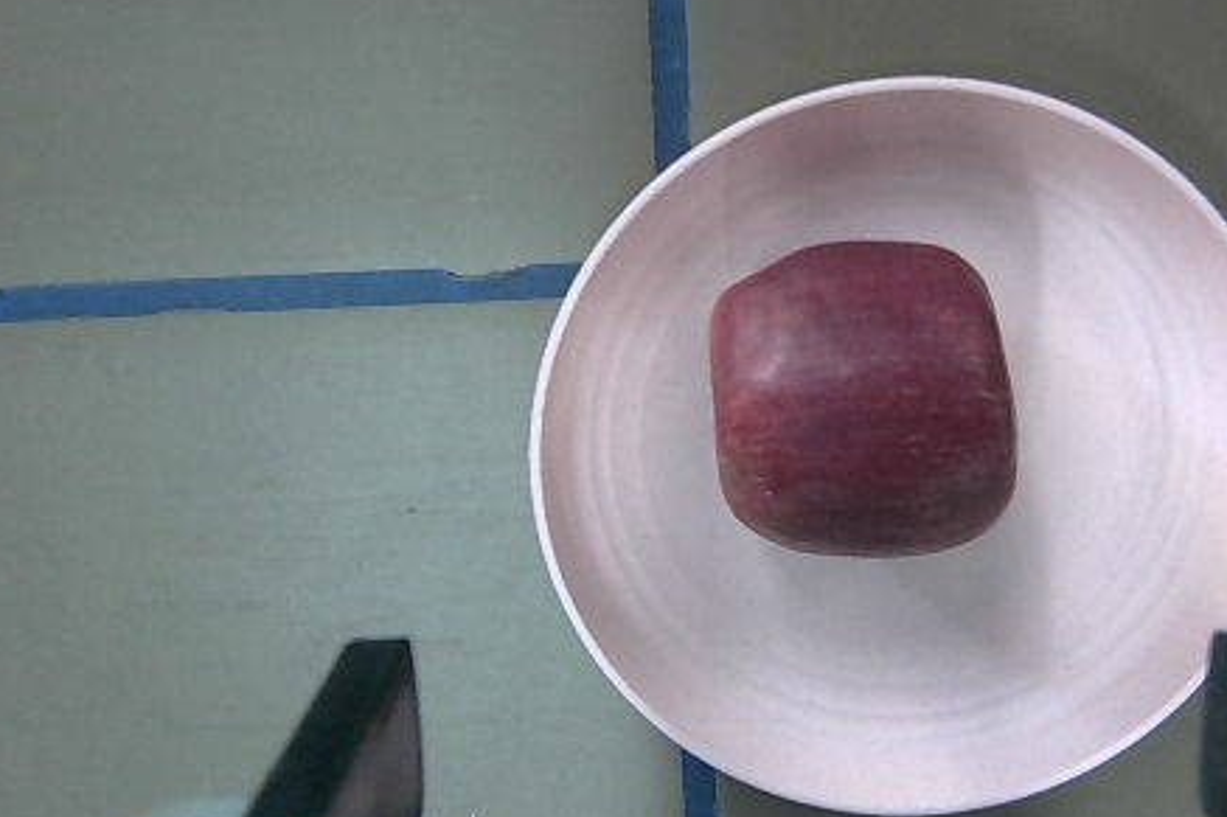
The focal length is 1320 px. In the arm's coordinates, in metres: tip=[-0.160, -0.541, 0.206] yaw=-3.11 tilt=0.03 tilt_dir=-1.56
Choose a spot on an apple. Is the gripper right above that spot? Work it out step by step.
Apple: pixel (854, 352)
Spot straight below the gripper: (780, 430)
Error right in the picture ≈ 0.016 m
Error up in the picture ≈ 0.017 m
Picture right, in the arm's axes = (cos(yaw), sin(yaw)) = (cos(-3.11), sin(-3.11)) = (-1.000, -0.032)
Picture up, in the arm's axes = (-sin(yaw), cos(yaw)) = (0.032, -1.000)
Move = error right × picture right + error up × picture up = 0.016 × (-1.000, -0.032) + 0.017 × (0.032, -1.000) = (-0.015, -0.018) m
New position = tip + move = (-0.160, -0.541) + (-0.015, -0.018) = (-0.175, -0.559) m
Length of the move = √((-0.015)² + (-0.018)²) = 0.023 m
Lined up (within 0.02 m)? 0.023 ≥ 0.02, so no
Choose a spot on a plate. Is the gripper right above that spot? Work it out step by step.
Plate: pixel (956, 680)
Spot straight below the gripper: (780, 430)
Error right in the picture ≈ 0.050 m
Error up in the picture ≈ -0.091 m
Picture right, in the arm's axes = (cos(yaw), sin(yaw)) = (cos(-3.11), sin(-3.11)) = (-1.000, -0.032)
Picture up, in the arm's axes = (-sin(yaw), cos(yaw)) = (0.032, -1.000)
Move = error right × picture right + error up × picture up = 0.050 × (-1.000, -0.032) + (-0.091) × (0.032, -1.000) = (-0.053, 0.089) m
New position = tip + move = (-0.160, -0.541) + (-0.053, 0.089) = (-0.213, -0.452) m
Length of the move = √((-0.053)² + 0.089²) = 0.104 m
Lined up (within 0.02 m)? 0.104 ≥ 0.02, so no
